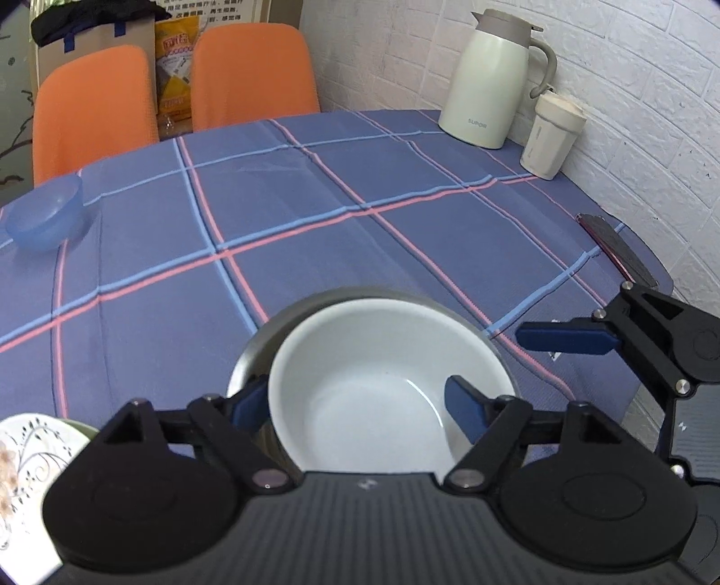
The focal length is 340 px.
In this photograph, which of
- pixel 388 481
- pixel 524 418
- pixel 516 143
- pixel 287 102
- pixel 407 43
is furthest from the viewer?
pixel 287 102

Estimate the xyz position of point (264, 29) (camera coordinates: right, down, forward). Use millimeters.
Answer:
(-294, -746, 667)

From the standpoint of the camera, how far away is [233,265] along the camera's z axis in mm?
244

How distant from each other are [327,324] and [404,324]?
1.45 inches

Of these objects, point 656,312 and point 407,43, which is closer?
point 656,312

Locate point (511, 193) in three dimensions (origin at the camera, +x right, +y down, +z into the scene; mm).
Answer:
(196, -147, 420)

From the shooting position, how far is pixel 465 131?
0.51 m

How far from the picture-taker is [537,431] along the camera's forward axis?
0.273 feet

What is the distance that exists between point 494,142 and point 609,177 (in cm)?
22.0

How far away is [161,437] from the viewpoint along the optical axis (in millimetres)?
64

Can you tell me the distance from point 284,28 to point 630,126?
893mm

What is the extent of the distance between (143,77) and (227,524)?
89.5 centimetres

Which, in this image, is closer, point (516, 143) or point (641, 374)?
point (641, 374)

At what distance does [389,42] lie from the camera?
0.71 m

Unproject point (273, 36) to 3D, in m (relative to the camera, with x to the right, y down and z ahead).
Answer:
(-0.271, -0.733, 0.693)

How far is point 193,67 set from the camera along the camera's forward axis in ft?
2.04

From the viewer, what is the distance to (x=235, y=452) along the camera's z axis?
0.214ft

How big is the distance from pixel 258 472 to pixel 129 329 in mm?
191

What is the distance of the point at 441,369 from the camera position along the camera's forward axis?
0.16 m

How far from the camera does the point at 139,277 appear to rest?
0.712ft

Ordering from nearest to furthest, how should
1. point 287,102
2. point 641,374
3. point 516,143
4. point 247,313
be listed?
point 641,374 → point 247,313 → point 516,143 → point 287,102

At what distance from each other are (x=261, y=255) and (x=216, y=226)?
60 millimetres

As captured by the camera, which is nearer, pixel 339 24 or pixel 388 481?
pixel 388 481
